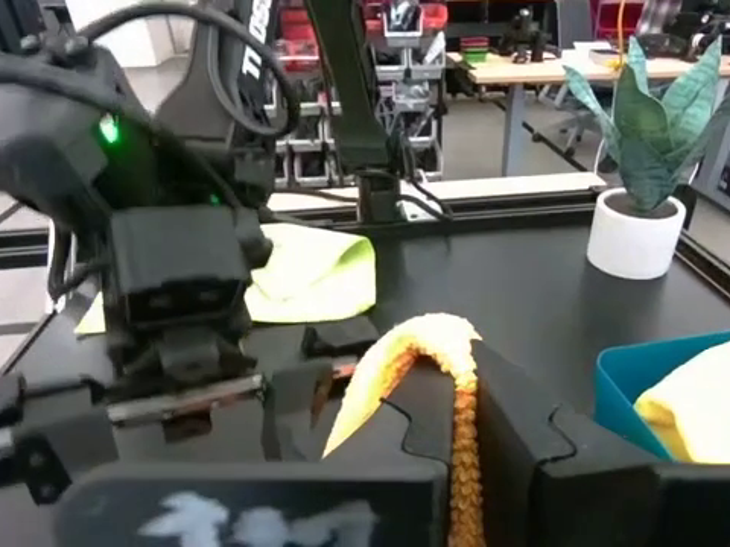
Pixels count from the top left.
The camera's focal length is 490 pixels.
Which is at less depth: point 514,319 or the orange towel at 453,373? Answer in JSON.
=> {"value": "orange towel at 453,373"}
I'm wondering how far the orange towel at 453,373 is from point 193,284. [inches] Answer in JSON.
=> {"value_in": 5.3}
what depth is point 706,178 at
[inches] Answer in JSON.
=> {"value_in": 103.2}
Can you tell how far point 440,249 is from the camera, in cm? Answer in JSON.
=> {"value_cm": 61.5}
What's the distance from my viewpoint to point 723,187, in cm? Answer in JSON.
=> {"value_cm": 256.3}
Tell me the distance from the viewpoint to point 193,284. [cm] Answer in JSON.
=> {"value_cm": 19.2}
